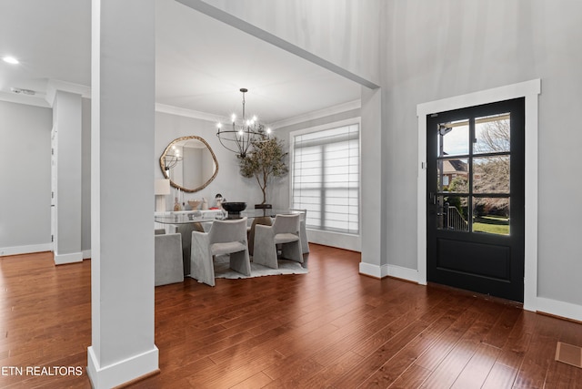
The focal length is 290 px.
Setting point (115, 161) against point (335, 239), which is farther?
point (335, 239)

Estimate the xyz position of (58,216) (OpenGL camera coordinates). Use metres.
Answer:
(-3.62, -0.34, -4.57)

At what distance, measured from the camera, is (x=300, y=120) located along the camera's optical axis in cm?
660

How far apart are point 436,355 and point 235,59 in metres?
3.76

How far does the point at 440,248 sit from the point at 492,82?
187 cm

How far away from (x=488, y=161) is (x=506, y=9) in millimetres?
1511

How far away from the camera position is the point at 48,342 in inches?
88.1

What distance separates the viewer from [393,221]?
3.89m

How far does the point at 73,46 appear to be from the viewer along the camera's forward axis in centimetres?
330

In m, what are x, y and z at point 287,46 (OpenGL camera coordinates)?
(-0.03, 1.34, -2.64)

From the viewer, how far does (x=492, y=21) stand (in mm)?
3020

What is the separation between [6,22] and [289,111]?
14.3 ft

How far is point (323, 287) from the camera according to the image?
346 centimetres

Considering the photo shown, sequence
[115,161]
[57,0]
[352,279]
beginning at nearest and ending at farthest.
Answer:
[115,161] → [57,0] → [352,279]

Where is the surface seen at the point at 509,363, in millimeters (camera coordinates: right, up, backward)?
(1449, -1121, -1941)

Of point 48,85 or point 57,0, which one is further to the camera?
point 48,85

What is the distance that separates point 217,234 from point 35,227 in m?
3.99

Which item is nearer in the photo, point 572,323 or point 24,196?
point 572,323

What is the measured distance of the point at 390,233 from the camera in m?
3.92

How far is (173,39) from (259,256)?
304 centimetres

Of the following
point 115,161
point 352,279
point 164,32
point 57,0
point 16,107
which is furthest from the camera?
point 16,107

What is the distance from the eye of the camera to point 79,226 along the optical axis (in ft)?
15.5

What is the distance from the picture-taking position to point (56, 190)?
454 centimetres
